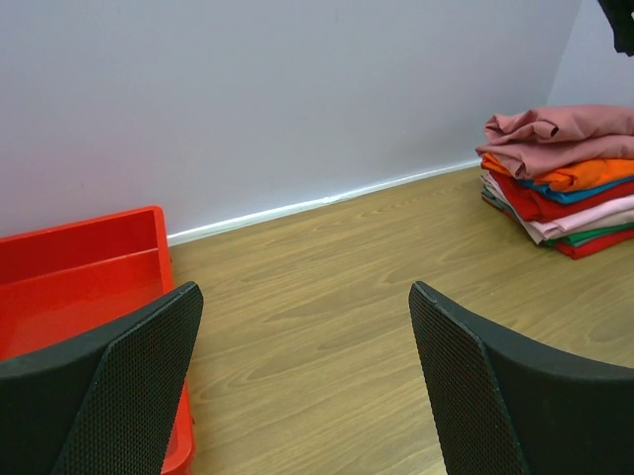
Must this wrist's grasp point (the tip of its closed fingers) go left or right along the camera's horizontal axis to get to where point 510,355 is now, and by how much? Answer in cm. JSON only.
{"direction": "right", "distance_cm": 4.5}

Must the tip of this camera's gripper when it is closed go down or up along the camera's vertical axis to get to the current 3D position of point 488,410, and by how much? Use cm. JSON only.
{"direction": "down", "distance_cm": 1.7}

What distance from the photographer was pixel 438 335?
116mm

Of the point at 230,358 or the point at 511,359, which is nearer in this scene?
the point at 511,359

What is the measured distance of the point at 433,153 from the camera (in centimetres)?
84.7

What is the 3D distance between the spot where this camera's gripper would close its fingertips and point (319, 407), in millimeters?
331

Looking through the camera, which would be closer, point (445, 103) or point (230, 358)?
point (230, 358)

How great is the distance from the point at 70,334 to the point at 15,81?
0.341 metres

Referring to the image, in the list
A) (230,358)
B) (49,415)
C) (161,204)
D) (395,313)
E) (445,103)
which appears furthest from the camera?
(445,103)

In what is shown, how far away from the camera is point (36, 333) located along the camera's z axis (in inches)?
20.70

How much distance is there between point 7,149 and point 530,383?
0.687 metres

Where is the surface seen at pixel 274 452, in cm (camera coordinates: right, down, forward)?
(-4.6, 21.7, 39.7)

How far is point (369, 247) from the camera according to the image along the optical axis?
0.658 m

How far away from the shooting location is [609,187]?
0.591 metres

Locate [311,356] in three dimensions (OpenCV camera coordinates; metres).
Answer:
(-0.010, 0.144, 0.488)

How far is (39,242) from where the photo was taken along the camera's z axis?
58.9cm

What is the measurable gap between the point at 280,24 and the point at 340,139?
0.226 meters

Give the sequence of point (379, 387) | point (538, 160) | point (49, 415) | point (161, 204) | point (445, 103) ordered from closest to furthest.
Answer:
point (49, 415) → point (379, 387) → point (538, 160) → point (161, 204) → point (445, 103)

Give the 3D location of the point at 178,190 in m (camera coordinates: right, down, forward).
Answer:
(-0.243, -0.089, 0.668)

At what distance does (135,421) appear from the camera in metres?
0.098

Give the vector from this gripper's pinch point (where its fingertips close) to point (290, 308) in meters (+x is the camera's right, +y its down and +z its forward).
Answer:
(-0.035, 0.075, 0.404)

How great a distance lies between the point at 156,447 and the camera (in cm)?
10.9

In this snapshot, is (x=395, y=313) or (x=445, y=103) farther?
(x=445, y=103)

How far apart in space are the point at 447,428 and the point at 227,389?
15.52 inches

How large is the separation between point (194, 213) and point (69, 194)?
195 millimetres

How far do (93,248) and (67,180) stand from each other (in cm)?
11.3

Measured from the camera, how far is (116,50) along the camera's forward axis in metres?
0.521
